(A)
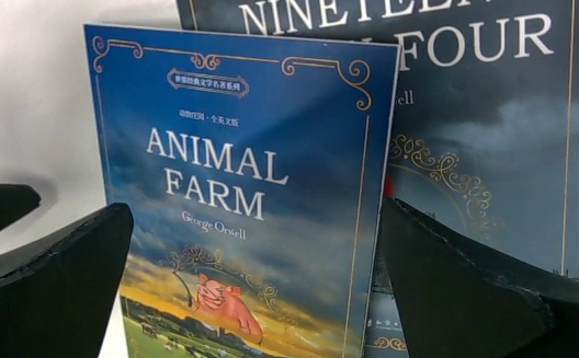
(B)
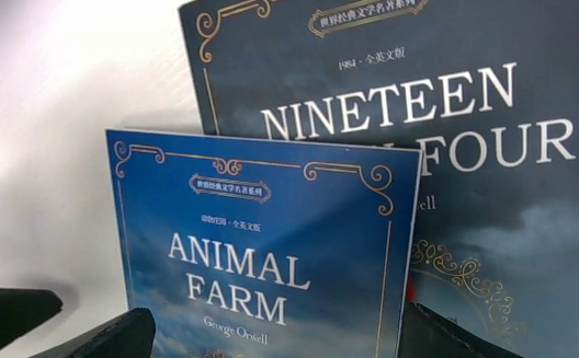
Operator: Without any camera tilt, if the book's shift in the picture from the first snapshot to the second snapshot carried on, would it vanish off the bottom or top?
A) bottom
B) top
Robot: A
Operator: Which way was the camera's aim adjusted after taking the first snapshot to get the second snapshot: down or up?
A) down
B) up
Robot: B
